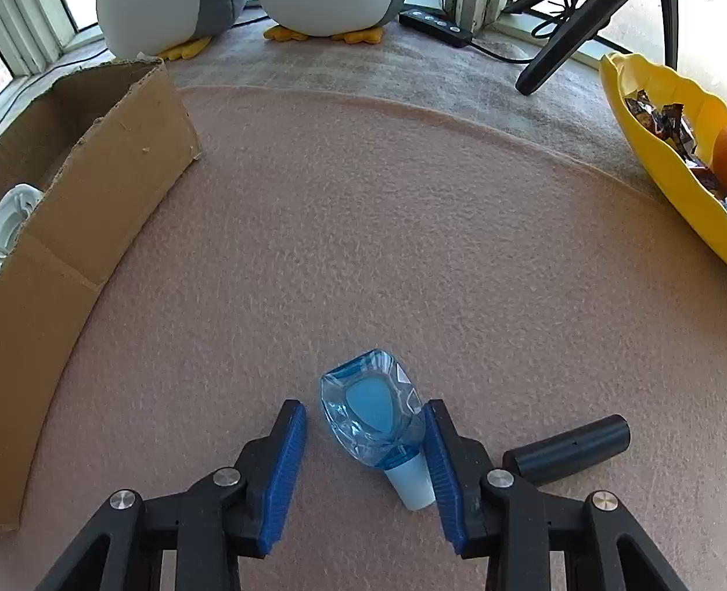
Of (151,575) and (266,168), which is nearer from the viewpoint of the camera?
(151,575)

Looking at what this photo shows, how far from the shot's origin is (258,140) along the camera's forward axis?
18.9 centimetres

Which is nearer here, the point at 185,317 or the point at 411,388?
the point at 411,388

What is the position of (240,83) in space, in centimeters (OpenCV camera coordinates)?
(-9.0, -15.8, 22.2)

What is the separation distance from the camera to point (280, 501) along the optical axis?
7.6cm

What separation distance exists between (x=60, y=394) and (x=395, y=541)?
0.170 m

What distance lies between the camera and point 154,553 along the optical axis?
2.24 inches

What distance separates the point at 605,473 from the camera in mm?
110

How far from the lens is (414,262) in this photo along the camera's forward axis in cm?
15.1

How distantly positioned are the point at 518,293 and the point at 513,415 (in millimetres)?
52

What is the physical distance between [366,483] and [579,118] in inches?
10.35

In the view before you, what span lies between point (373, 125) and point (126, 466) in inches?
8.41

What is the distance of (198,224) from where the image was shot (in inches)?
6.44

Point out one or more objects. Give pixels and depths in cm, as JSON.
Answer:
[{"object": "table", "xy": [419, 239], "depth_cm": 15.6}, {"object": "blue bottle", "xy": [374, 421], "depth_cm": 10.6}]

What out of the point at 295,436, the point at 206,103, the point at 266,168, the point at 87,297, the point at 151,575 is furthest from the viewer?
the point at 206,103

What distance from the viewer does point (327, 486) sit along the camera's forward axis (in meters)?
0.115

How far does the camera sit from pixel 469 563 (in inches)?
3.92

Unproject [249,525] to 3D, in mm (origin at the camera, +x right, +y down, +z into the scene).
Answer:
(-25, 49, 63)
